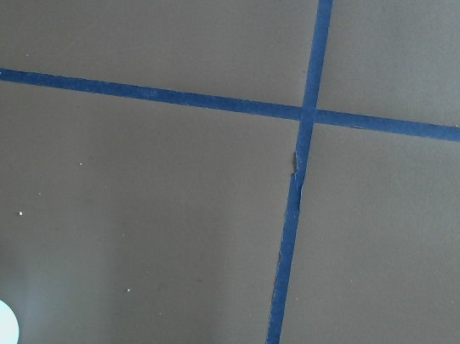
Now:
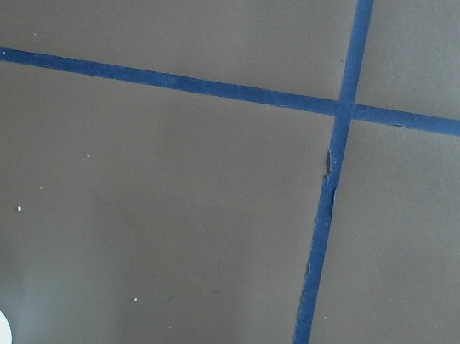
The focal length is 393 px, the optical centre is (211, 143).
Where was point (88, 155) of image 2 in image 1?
[80, 163]
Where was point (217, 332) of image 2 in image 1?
[202, 316]
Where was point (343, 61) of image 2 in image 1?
[305, 71]
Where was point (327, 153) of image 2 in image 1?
[294, 153]
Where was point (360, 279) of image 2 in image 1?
[327, 264]
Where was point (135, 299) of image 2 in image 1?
[128, 290]
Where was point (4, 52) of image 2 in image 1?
[0, 72]
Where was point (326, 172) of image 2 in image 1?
[294, 171]
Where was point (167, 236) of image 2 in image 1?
[155, 233]
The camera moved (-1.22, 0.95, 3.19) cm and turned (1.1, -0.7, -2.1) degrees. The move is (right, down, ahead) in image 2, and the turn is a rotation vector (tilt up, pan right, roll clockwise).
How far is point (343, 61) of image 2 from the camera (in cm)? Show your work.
Same point in image 1: (305, 71)
Lens distortion: small
Without the rotation = (305, 71) rotated by (-1.1, 0.7, 2.1) degrees = (312, 82)
Shift in x = 312 − 343 = -31 px
Pixels from centre = 312 − 211 = 101 px
Depth = (focal length × move right − pixels from centre × move ahead) ÷ shift = (393 × (-1.22) − 101 × 3.19) ÷ (-31) = (-479.46 − 322.19) ÷ (-31) = -801.65 ÷ (-31) = 25.9 cm
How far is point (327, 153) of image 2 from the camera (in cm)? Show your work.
Same point in image 1: (294, 153)
Lens distortion: small
Without the rotation = (294, 153) rotated by (-1.1, 0.7, 2.1) degrees = (299, 164)
Shift in x = 299 − 327 = -28 px
Pixels from centre = 299 − 211 = 88 px
Depth = (focal length × move right − pixels from centre × move ahead) ÷ shift = (393 × (-1.22) − 88 × 3.19) ÷ (-28) = (-479.46 − 280.72) ÷ (-28) = -760.18 ÷ (-28) = 27.1 cm
